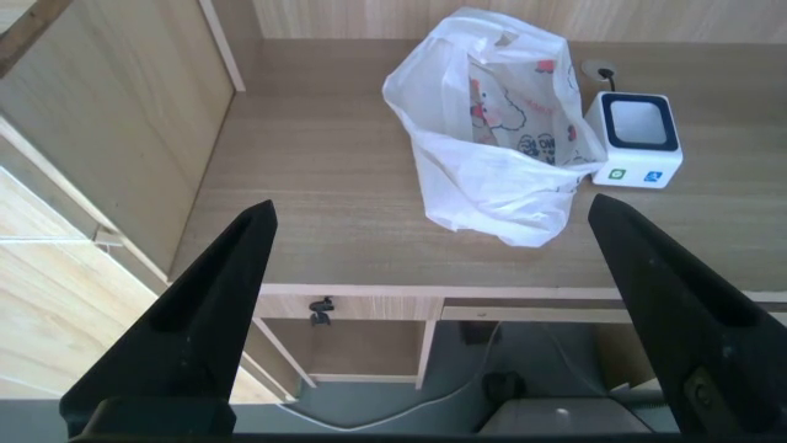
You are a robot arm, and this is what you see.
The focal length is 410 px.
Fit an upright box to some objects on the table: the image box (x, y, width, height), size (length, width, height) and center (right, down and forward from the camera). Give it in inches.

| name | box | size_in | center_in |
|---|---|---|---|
| white plastic bag | [382, 7, 223, 240] | [11.1, 9.3, 4.4] | [4.6, -4.2, 19.4] |

